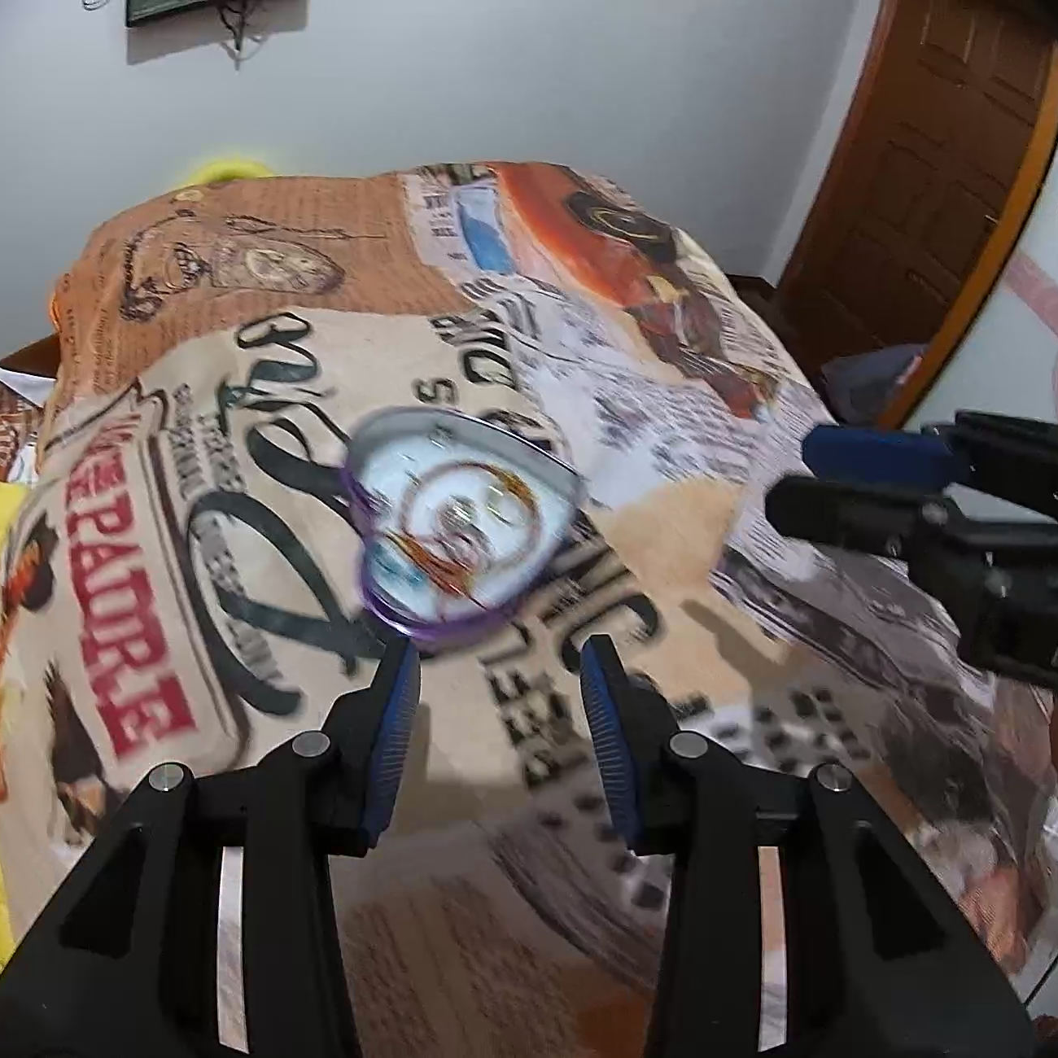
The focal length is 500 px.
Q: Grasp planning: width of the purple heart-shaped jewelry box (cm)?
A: 9.1 centimeters
